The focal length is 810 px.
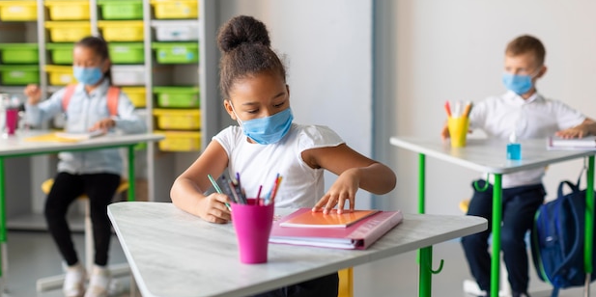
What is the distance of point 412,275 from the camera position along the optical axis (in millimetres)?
3752

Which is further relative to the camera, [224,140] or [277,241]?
[224,140]

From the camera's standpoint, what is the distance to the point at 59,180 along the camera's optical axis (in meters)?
3.60

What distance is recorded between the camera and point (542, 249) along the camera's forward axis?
308 cm

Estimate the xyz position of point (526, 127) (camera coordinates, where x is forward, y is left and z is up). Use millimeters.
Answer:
(3337, -945, 86)

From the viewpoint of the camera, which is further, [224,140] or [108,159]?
[108,159]

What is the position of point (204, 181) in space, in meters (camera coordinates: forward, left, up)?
(1.98, 0.23, -0.08)

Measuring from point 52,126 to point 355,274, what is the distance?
2122 millimetres

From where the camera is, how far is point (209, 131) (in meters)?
4.58

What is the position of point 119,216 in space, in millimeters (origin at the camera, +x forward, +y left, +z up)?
(1790, 395, -151)

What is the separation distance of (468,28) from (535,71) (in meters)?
0.97

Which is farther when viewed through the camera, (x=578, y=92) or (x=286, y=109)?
(x=578, y=92)

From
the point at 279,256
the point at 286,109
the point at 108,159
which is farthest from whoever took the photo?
the point at 108,159

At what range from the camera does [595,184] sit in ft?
13.6

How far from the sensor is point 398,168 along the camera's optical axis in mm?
4465

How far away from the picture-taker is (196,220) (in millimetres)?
1744

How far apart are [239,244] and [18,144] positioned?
2.07 meters

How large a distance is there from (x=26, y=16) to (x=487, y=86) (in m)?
2.61

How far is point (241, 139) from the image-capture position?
6.77ft

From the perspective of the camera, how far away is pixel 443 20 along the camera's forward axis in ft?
14.0

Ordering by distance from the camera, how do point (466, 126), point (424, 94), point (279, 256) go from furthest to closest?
point (424, 94)
point (466, 126)
point (279, 256)

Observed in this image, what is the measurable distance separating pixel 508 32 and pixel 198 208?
2.83 meters

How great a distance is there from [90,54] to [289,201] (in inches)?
78.5
